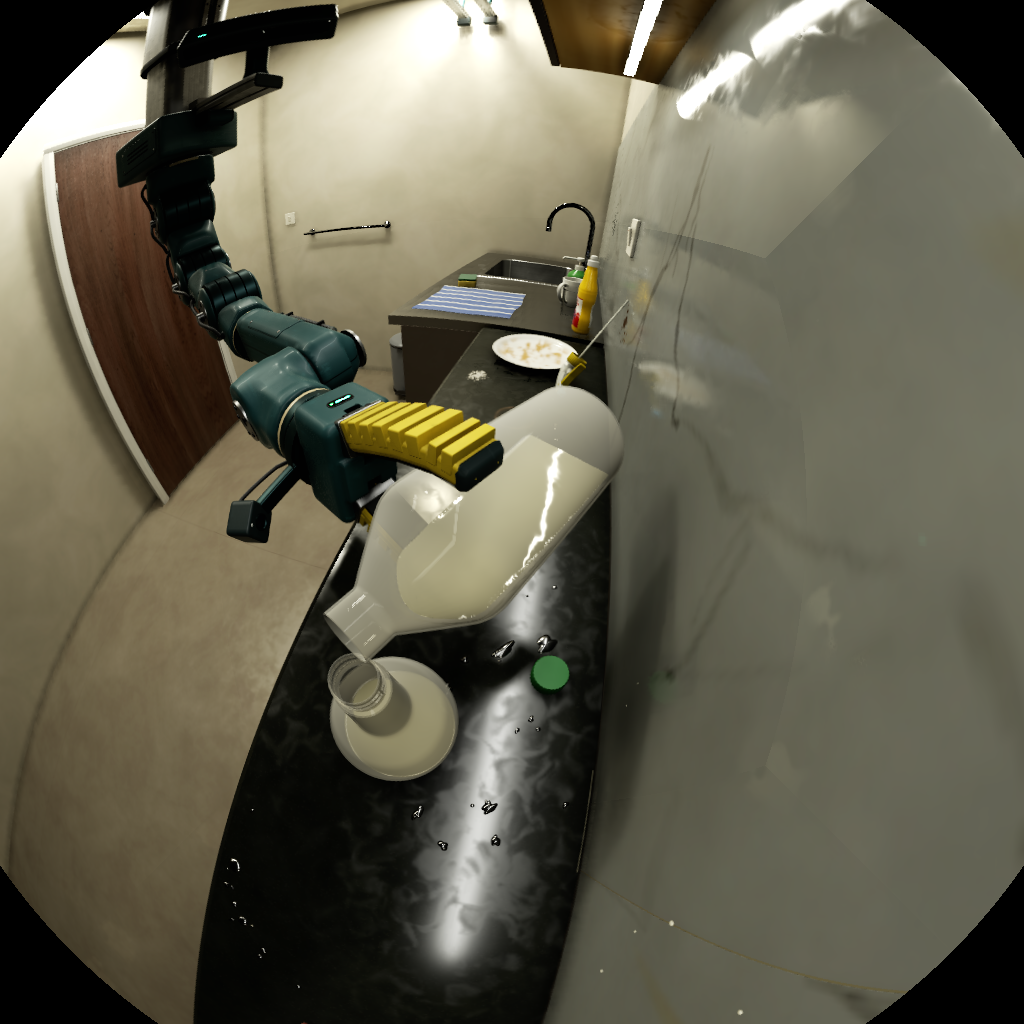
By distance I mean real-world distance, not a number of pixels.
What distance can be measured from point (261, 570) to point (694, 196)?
1766mm

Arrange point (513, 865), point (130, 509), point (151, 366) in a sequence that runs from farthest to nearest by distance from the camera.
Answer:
point (130, 509) → point (151, 366) → point (513, 865)

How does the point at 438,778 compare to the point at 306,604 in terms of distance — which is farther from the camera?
the point at 306,604

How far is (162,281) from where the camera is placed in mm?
1048

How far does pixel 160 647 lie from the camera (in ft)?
3.312

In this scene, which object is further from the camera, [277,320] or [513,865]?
[277,320]

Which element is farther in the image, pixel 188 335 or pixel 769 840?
pixel 188 335

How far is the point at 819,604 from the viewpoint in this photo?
3.99 inches

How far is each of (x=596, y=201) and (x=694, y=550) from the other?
210.9 centimetres

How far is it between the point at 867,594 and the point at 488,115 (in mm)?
2370

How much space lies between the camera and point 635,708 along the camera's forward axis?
253 millimetres

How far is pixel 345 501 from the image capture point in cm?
22.5

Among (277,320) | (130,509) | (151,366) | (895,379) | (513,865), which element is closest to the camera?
(895,379)

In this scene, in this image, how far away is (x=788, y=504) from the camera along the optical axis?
13.3cm

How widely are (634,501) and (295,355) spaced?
0.367 meters

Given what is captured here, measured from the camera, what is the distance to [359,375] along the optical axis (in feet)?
8.030

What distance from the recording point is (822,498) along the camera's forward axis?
110 millimetres

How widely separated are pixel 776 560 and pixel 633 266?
2.311 feet

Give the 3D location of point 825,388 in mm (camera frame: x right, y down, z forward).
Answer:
(129, -51, 111)

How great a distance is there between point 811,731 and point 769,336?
0.189m

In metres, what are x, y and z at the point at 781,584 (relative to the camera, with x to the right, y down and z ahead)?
(0.114, 0.031, 0.128)

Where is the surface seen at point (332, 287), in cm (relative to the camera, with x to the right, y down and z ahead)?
(-122.5, -153.2, 203.9)

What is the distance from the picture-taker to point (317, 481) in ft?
0.748
